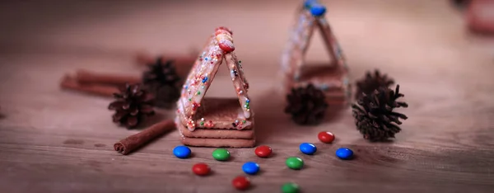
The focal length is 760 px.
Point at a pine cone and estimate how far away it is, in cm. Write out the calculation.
Location: (379, 114)
Opposite edges: (364, 138), (398, 85)
Span in the image = √((398 - 364)² + (138 - 85)²) = 63 px
Real span ≈ 4.9 cm
Depth = focal length × real span / span in the image = 760 × 4.9 / 63 = 59.1 cm
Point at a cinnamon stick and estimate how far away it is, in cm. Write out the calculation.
Location: (104, 78)
Opposite edges: (76, 76), (140, 81)
Span in the image = √((140 - 76)² + (81 - 76)²) = 64 px
Real span ≈ 6.0 cm
Depth = focal length × real span / span in the image = 760 × 6.0 / 64 = 71.2 cm
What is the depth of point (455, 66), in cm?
78.0
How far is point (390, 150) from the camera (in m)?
0.589
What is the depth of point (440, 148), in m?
0.593
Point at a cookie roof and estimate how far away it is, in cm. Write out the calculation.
Location: (209, 71)
Opposite edges: (190, 118), (231, 32)
Span in the image = √((231 - 190)² + (118 - 32)²) = 95 px
Real span ≈ 7.2 cm
Depth = focal length × real span / span in the image = 760 × 7.2 / 95 = 57.6 cm
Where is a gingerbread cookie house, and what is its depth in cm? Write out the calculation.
Location: (216, 110)
Opposite edges: (215, 146), (216, 28)
Span in the image = √((216 - 215)² + (146 - 28)²) = 118 px
Real span ≈ 9.1 cm
Depth = focal length × real span / span in the image = 760 × 9.1 / 118 = 58.6 cm
